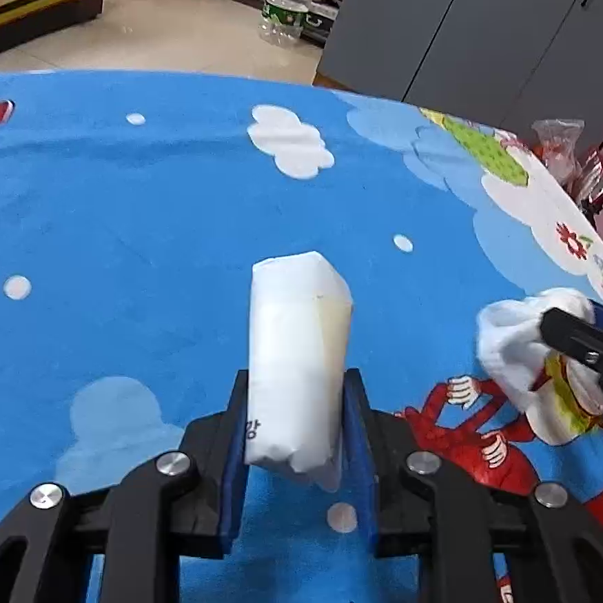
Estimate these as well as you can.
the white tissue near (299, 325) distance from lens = 11.6 cm.
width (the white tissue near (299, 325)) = 2.5 cm.
